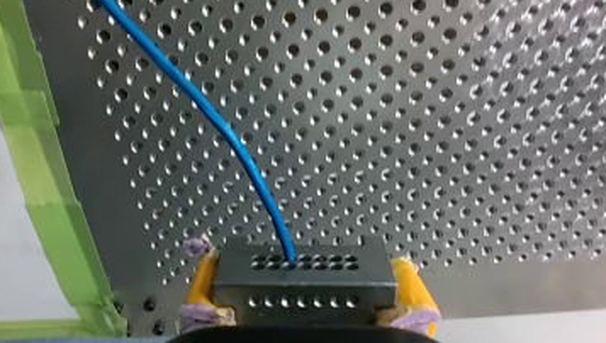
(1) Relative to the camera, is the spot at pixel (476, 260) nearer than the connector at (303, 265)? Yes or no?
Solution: No.
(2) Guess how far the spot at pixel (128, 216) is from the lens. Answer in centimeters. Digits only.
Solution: 40.3
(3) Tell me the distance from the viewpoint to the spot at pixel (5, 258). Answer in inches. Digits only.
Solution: 16.9
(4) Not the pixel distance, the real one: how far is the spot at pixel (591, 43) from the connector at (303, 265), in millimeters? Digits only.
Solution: 297
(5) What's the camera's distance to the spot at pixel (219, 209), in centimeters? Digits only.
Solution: 40.0
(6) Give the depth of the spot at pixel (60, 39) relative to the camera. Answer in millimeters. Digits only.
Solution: 335
